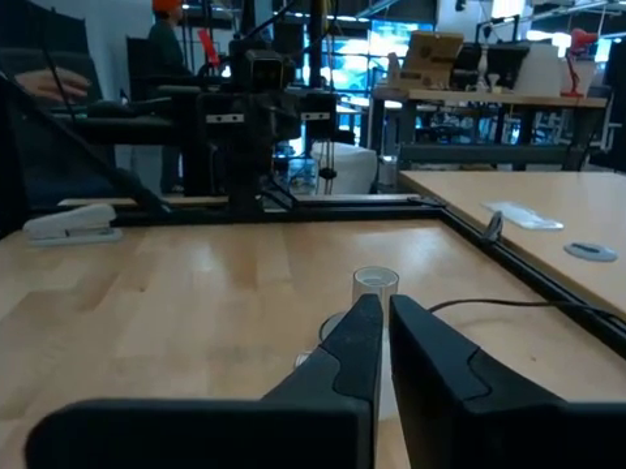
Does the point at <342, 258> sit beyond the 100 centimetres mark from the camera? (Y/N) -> N
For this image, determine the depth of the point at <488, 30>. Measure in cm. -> 413.3
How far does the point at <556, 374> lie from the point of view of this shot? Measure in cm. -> 36.5
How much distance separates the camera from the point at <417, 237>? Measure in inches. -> 27.5
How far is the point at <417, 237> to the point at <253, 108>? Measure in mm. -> 335
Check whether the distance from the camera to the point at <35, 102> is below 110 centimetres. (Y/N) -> Y
